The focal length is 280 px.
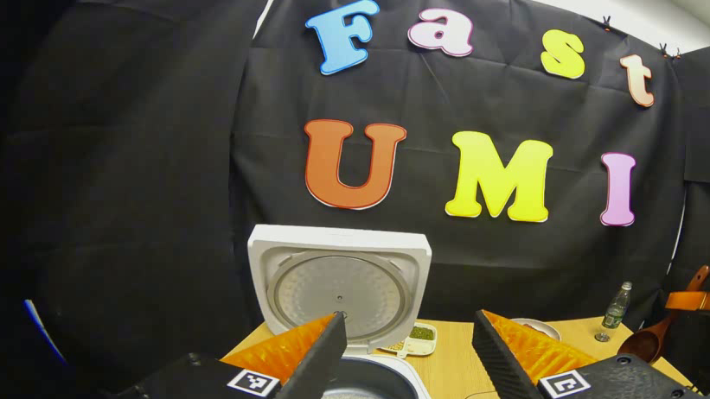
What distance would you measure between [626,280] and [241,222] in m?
1.407

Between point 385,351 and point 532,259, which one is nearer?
point 385,351

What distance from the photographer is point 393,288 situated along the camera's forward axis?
0.350m

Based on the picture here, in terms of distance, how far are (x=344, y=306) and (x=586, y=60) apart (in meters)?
1.105

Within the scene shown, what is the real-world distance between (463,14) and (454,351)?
1.163 m

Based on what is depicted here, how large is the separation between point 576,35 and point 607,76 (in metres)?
0.211

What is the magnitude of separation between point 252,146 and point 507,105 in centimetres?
81.8

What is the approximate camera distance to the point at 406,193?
0.793 m

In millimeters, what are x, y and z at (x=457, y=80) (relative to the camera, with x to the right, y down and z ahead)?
(291, -415, 726)

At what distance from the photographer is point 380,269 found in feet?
1.114

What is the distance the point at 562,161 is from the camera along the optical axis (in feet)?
2.198

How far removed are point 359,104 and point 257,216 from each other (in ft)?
1.710

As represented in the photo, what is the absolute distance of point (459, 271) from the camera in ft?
2.519

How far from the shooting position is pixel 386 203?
2.651 feet

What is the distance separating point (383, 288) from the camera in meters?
0.351

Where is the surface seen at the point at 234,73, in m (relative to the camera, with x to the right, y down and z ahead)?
(-0.426, -0.455, 0.769)

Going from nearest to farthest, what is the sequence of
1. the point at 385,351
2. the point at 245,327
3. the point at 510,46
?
the point at 385,351, the point at 510,46, the point at 245,327

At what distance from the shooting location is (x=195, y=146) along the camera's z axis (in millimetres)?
711

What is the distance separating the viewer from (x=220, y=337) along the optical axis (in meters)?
0.777

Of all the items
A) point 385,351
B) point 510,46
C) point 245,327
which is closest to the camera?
point 385,351

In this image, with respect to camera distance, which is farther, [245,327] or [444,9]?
[245,327]

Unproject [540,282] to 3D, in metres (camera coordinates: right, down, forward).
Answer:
(0.588, 0.323, 0.718)
